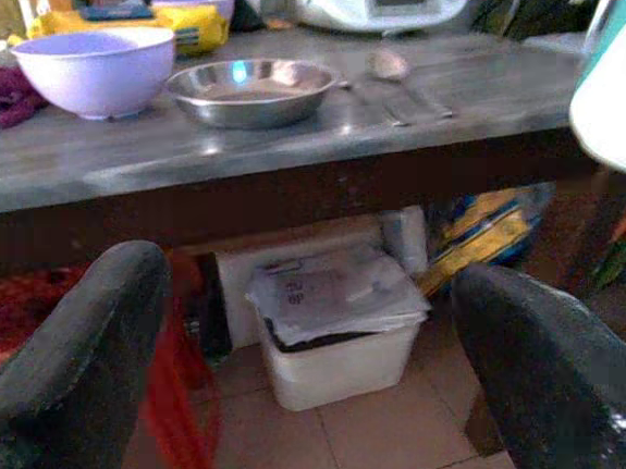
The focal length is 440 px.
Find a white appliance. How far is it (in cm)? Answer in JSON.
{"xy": [358, 8], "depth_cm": 69.5}
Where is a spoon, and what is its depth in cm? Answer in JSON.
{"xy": [390, 65], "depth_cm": 49.9}
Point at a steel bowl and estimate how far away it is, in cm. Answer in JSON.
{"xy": [240, 93], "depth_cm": 44.3}
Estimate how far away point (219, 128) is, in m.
0.38
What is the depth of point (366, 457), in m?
0.87
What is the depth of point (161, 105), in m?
0.44
